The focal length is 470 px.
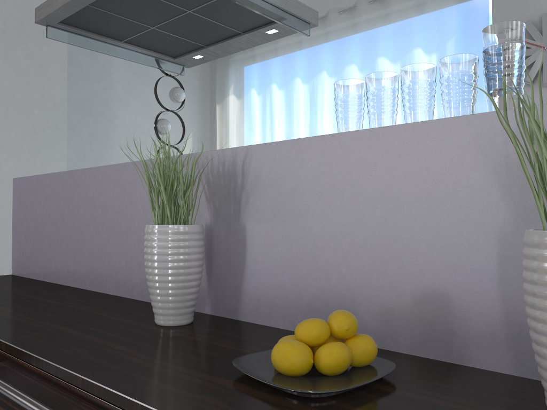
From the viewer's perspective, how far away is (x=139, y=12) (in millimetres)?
2136

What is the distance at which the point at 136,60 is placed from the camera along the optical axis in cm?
260

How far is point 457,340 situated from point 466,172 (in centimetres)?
30

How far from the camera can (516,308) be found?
2.59 ft

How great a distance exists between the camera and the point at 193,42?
2498 millimetres

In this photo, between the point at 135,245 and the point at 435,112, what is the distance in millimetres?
3077

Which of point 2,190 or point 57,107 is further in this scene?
point 57,107

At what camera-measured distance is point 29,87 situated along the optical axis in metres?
3.42

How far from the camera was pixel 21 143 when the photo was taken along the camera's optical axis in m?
3.37

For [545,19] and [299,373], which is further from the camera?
[545,19]

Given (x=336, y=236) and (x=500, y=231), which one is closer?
(x=500, y=231)

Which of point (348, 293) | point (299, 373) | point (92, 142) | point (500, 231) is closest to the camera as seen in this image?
point (299, 373)

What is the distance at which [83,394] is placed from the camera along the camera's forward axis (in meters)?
0.78

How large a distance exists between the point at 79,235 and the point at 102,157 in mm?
3219

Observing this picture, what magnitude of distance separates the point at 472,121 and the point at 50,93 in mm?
3432

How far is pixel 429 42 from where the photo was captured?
3.91 metres

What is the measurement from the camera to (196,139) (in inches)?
224

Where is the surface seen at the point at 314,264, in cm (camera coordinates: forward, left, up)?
(106, -9, -13)

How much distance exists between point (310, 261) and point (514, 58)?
0.56 metres

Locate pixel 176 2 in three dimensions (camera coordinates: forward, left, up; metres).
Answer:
(2.03, 0.42, 0.87)

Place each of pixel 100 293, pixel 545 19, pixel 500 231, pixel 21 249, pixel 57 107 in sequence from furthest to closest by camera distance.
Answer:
pixel 57 107 → pixel 545 19 → pixel 21 249 → pixel 100 293 → pixel 500 231

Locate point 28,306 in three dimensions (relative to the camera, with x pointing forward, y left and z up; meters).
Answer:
(1.40, 0.72, -0.30)

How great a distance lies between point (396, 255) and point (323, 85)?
13.0 ft
